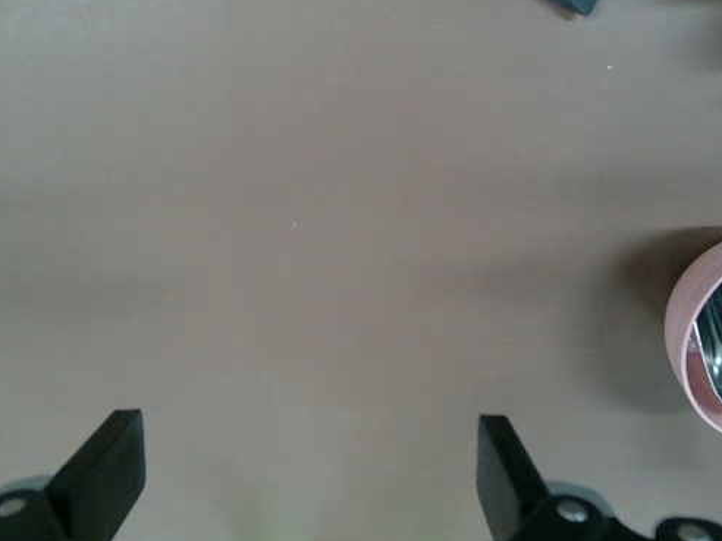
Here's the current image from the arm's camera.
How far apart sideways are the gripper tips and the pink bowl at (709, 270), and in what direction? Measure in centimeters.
30.8 cm to the right
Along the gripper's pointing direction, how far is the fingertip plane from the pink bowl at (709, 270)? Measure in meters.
~0.298 m
